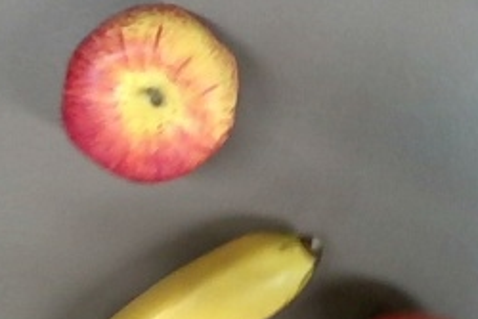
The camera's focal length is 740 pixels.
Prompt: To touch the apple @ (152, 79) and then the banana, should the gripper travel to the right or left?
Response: Right.

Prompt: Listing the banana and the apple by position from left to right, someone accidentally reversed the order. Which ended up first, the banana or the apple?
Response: The banana.

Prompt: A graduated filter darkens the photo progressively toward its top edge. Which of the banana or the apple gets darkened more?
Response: The apple.

